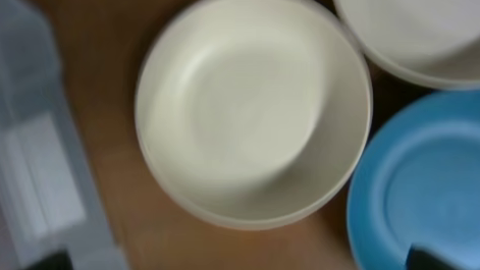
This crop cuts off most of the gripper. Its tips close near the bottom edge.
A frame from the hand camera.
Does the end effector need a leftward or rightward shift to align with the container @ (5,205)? Left.
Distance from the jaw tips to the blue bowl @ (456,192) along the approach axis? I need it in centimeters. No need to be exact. 19 cm.
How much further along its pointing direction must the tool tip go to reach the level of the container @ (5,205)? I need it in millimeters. 238 mm.
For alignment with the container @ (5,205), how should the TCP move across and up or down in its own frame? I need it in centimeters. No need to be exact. 26 cm left, 14 cm down.
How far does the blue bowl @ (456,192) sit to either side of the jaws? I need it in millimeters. 204 mm right.
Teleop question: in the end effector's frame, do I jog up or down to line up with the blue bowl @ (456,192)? Down.
